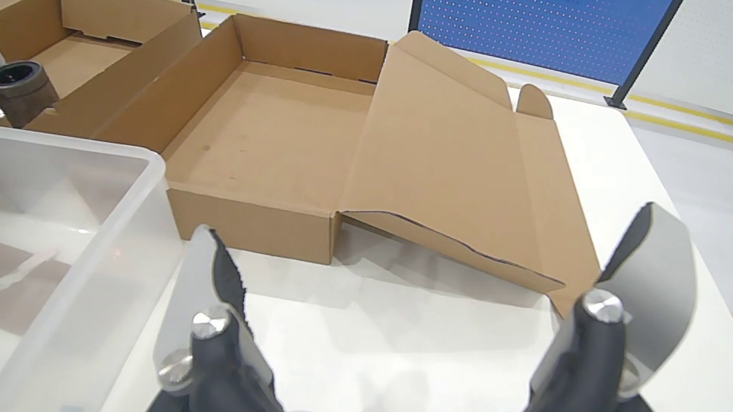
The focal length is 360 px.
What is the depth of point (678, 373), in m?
0.301
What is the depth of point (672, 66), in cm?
220.7
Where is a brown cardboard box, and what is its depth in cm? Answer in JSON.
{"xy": [271, 125], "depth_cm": 42.9}
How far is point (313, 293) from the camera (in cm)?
29.8
